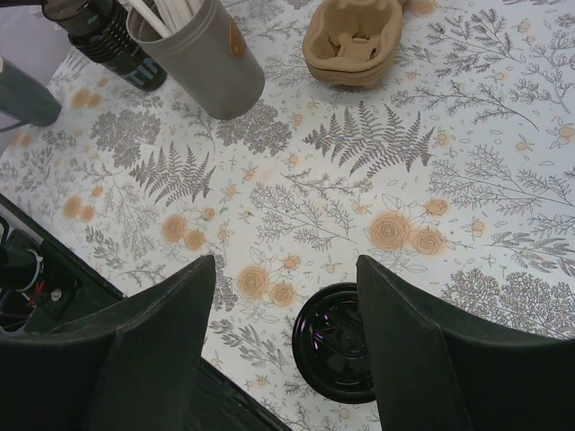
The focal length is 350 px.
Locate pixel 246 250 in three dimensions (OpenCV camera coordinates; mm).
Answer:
(-52, 40, 444)

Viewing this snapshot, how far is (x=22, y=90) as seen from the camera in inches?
23.28

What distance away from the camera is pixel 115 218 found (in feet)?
1.758

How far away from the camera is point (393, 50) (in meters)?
0.385

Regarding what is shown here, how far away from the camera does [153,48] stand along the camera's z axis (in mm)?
385

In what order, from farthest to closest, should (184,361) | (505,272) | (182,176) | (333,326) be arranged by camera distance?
1. (182,176)
2. (505,272)
3. (333,326)
4. (184,361)

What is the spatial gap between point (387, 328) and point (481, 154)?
1.130 feet

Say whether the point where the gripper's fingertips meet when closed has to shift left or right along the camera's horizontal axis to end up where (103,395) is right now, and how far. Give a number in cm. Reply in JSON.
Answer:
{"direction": "left", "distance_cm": 3.1}

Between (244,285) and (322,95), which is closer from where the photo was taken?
(244,285)

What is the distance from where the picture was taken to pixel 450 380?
6.4 cm

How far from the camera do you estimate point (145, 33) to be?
1.398ft

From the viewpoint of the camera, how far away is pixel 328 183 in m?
0.431

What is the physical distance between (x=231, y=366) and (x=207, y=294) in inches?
12.08

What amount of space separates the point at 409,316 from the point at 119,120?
0.629m

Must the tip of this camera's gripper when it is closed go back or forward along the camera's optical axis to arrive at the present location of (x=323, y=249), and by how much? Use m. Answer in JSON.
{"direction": "forward", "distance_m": 0.261}

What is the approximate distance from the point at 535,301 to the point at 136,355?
368 millimetres

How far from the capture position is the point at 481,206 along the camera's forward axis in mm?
365

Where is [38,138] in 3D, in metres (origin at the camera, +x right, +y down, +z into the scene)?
(-0.475, -0.154, 0.663)

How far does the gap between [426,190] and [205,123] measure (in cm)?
32.8

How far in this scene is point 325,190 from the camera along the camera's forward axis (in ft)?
1.410

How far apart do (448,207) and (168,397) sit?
1.159 ft

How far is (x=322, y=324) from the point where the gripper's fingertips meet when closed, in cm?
15.1

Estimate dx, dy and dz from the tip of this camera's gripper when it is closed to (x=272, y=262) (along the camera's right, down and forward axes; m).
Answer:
(-0.017, 0.033, 0.278)

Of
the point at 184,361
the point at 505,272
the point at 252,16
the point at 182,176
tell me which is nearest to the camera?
the point at 184,361

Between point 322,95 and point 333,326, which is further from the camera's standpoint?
point 322,95

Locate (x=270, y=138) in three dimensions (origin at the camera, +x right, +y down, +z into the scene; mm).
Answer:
(-23, -109, 478)

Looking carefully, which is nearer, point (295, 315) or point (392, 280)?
point (392, 280)
